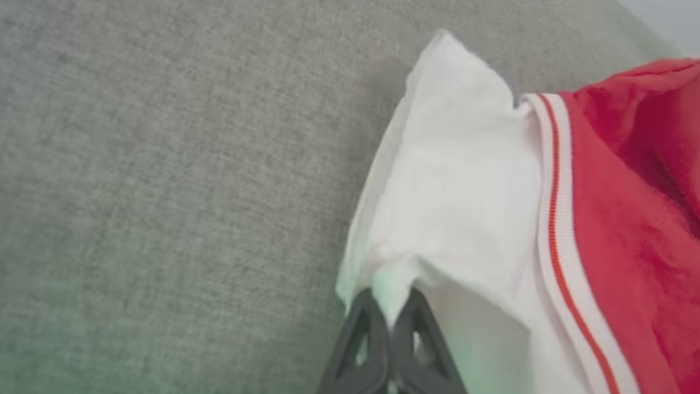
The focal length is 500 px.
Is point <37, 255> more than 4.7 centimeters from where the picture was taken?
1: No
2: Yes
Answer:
2
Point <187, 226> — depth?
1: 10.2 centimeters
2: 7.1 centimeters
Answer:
1
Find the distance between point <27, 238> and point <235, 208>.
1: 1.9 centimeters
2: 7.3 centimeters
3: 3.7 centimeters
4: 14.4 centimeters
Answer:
3
